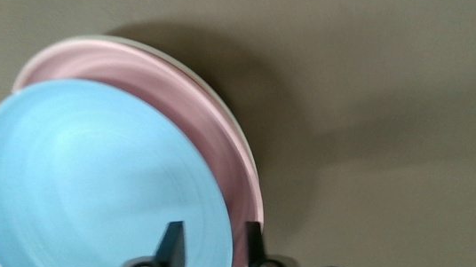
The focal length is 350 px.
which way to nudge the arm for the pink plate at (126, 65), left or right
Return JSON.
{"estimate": "left"}
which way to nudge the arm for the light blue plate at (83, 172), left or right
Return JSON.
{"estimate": "left"}
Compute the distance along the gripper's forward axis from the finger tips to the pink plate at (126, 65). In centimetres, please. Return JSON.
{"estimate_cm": 4.1}
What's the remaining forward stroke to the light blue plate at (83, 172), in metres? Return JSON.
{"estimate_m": 0.080}
